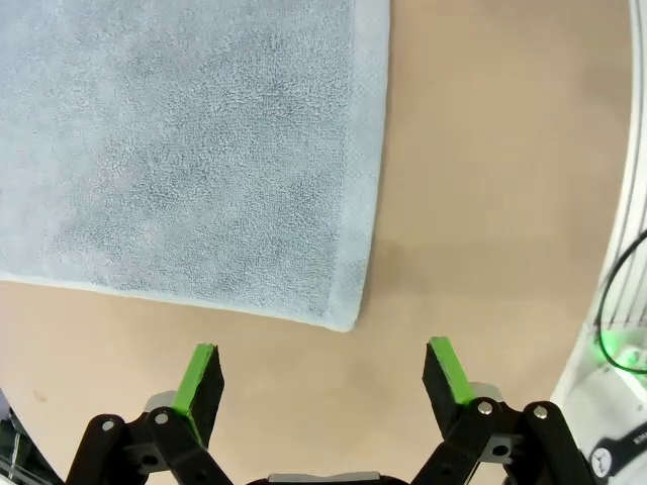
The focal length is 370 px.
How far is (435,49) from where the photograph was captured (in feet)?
0.50

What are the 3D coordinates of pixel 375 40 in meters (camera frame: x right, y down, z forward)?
(0.025, -0.099, 0.155)

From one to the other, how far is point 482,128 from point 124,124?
0.19m

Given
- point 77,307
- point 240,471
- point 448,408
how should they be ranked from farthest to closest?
point 240,471 → point 77,307 → point 448,408

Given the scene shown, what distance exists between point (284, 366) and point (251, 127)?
149 mm

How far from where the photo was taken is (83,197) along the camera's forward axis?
19.9 centimetres

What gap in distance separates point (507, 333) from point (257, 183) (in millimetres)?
176

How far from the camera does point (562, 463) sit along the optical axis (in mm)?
65

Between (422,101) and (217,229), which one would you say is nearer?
(422,101)

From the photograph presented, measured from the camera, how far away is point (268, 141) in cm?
17.8

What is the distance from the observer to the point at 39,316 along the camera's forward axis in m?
0.24

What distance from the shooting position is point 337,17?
15.1 centimetres

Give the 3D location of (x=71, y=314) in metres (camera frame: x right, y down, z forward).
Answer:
(-0.198, 0.052, 0.238)

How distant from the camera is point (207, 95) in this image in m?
0.17

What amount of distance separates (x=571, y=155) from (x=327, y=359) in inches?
7.51

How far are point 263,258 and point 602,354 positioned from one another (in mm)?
441

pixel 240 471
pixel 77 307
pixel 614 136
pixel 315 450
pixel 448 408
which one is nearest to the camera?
pixel 448 408

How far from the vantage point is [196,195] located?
19.2 centimetres

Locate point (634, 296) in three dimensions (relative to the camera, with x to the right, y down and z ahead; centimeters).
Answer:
(38.6, 5.9, 33.3)

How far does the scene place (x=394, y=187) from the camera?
7.14 inches

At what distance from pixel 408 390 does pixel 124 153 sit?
0.23 meters

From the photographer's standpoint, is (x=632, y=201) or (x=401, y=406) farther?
(x=632, y=201)

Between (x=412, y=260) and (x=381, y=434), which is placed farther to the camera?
(x=381, y=434)
